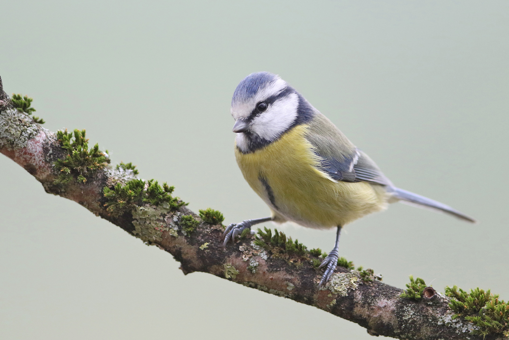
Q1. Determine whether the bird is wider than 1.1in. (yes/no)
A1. yes

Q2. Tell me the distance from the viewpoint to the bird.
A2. 7.1in

